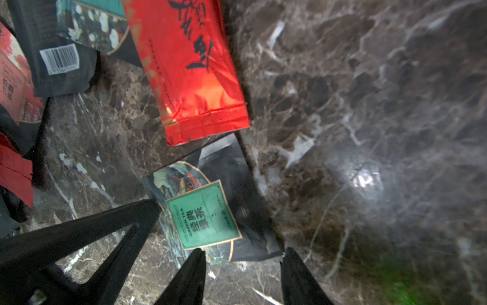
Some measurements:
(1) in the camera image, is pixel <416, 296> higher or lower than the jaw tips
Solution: In the camera image, pixel <416, 296> appears lower than the jaw tips.
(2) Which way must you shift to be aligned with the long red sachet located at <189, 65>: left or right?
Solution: Left.
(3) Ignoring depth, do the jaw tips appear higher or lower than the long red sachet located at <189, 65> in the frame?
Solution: The jaw tips are lower in the frame.
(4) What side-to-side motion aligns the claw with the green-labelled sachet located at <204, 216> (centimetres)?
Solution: Best guess: 2.6 centimetres to the left.
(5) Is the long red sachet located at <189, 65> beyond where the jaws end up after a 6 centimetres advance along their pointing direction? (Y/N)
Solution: N
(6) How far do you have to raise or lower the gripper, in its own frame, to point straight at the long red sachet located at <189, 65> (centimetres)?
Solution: It's 8.7 centimetres up in the gripper's frame.
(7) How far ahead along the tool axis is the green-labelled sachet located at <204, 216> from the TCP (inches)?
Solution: 1.0 inches along the approach axis.
